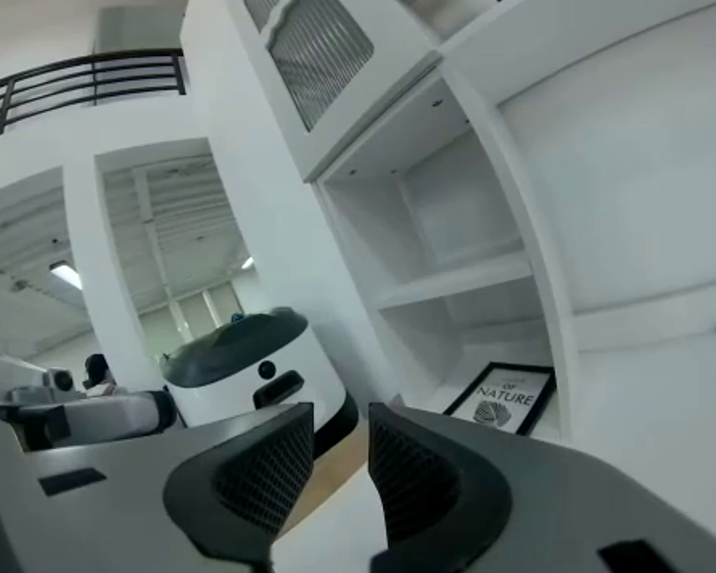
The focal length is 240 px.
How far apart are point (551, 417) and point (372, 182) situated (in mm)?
538

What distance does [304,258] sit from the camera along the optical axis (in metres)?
1.022

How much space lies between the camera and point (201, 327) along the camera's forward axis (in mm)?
5494

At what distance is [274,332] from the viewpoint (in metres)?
0.719

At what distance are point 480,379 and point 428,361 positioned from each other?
11.2 cm

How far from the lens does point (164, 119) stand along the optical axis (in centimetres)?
123.2

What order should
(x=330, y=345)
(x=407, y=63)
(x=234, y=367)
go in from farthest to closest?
(x=330, y=345), (x=234, y=367), (x=407, y=63)

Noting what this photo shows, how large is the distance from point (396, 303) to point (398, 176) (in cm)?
32.8

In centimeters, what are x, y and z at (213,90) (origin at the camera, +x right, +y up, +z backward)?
(-91.2, 124.9, -114.3)

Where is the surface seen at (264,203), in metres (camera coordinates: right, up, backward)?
(-0.464, 0.414, -1.125)

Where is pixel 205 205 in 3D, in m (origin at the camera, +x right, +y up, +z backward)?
(-1.941, 1.036, -2.683)

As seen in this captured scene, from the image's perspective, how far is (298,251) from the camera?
1.041 metres

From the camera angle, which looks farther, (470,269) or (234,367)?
(234,367)

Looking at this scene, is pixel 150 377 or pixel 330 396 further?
pixel 150 377

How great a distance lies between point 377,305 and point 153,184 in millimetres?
2605

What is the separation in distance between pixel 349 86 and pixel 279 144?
0.735 m

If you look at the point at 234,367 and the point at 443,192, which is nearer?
the point at 443,192

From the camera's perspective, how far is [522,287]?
1.509 feet

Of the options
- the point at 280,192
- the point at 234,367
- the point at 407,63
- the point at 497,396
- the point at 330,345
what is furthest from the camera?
the point at 330,345

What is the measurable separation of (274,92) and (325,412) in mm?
875

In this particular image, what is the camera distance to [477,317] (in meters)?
0.557

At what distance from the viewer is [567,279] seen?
384 millimetres

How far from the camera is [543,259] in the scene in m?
0.226
